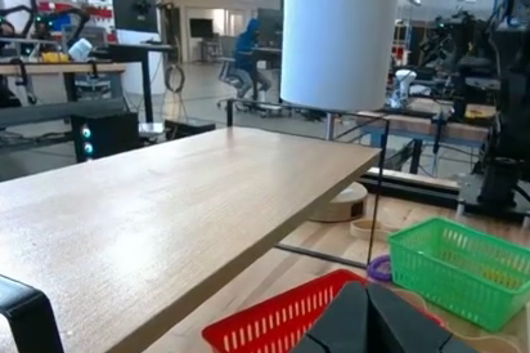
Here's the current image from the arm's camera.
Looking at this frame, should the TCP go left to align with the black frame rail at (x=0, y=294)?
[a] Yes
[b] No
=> [a]
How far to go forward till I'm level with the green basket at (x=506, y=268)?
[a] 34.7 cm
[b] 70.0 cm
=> [a]
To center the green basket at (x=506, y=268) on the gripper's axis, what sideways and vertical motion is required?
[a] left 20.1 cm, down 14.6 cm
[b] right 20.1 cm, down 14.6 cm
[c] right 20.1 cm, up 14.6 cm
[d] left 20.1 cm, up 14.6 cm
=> [b]
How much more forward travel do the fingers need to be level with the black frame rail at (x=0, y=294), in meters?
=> 0.009 m.
